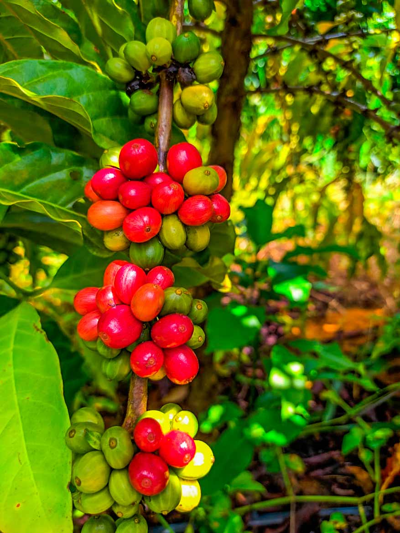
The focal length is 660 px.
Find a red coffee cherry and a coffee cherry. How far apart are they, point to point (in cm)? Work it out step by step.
Red coffee cherry: at (148, 474), depth ≈ 21.3 cm
Coffee cherry: at (119, 327), depth ≈ 22.2 cm
Gap across the image ≈ 4.8 cm
Depth gap = 22.2 - 21.3 = 0.9 cm
Distance = sqrt(gap across the image^2 + depth gap^2) = sqrt(4.8^2 + 0.9^2) = 4.9 cm
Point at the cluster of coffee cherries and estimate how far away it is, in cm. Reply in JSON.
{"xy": [156, 201], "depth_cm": 23.8}
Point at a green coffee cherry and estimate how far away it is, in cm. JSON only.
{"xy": [117, 447], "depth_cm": 21.5}
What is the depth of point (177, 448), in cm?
22.2
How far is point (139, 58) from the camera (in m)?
0.261
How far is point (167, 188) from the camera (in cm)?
23.4
